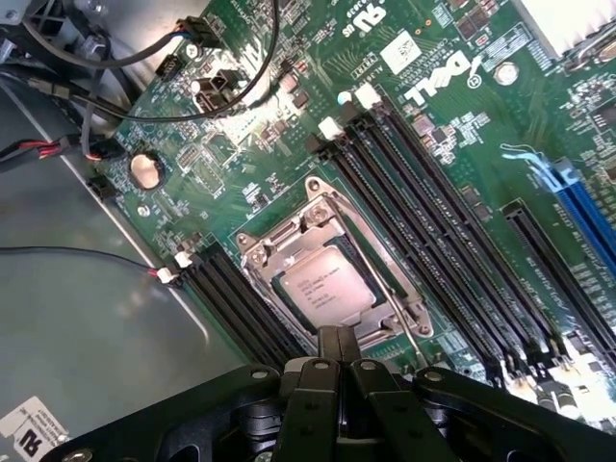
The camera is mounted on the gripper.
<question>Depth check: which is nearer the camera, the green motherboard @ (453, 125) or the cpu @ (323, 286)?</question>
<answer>The green motherboard.</answer>
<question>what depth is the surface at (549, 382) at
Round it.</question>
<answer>17 centimetres.</answer>
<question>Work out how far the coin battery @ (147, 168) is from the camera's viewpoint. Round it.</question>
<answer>22 centimetres.</answer>
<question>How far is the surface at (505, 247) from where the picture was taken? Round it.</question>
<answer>17 centimetres.</answer>
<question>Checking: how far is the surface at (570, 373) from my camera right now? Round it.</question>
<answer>16 centimetres.</answer>
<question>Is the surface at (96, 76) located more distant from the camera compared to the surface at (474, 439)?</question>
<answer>Yep.</answer>
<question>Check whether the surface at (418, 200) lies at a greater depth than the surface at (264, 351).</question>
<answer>Nope.</answer>
